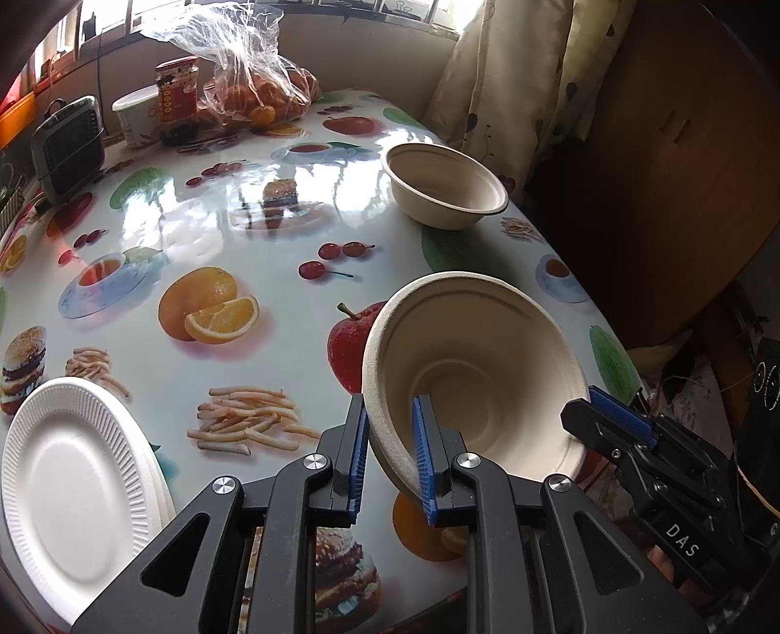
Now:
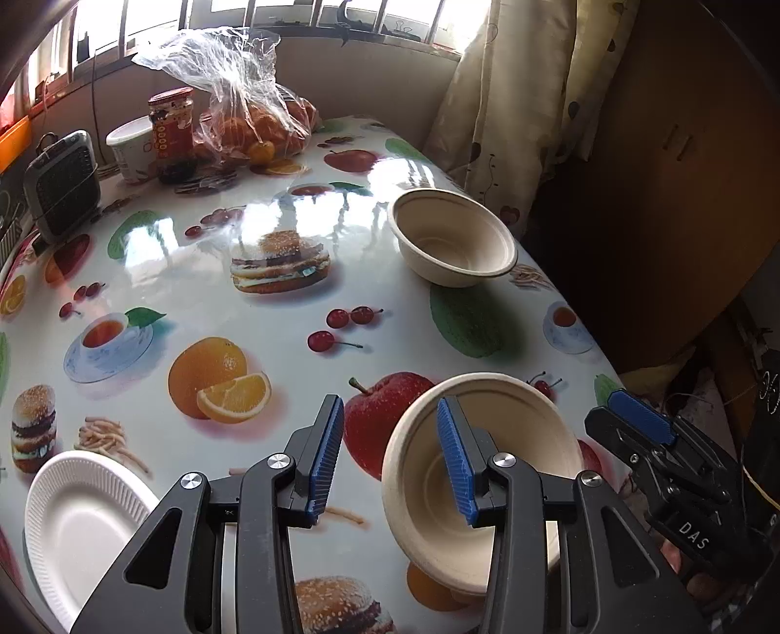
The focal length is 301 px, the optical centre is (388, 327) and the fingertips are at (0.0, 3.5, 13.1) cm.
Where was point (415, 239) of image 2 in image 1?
[407, 182]
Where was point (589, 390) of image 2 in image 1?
[584, 338]
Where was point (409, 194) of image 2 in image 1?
[403, 146]
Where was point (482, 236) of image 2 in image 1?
[474, 186]
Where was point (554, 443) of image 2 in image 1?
[555, 363]
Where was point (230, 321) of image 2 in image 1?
[224, 253]
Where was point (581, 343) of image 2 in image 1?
[575, 294]
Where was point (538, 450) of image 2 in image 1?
[538, 371]
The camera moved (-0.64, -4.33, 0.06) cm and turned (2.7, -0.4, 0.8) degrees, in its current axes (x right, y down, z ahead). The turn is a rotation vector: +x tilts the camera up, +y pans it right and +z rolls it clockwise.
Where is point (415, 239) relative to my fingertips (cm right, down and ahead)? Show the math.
Same point in image 1: (407, 182)
Lens distortion: too large to triangulate
Depth by eye: about 30.6 cm
Right of the camera: about 2.9 cm
Down from the camera: about -9.3 cm
From the fingertips = (right, down, depth) - fingertips = (2.9, -9.3, 30.6) - (0.0, 3.5, 13.1) = (2.9, -12.8, 17.5) cm
Between the fingers? no
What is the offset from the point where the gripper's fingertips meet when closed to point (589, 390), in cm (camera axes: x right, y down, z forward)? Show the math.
Same point in image 1: (584, 338)
Lens distortion: too large to triangulate
Depth by eye: about 24.7 cm
Right of the camera: about 20.1 cm
Down from the camera: about 6.3 cm
From the fingertips = (right, down, depth) - fingertips = (20.1, 6.3, 24.7) - (0.0, 3.5, 13.1) = (20.1, 2.8, 11.6) cm
Between the fingers? no
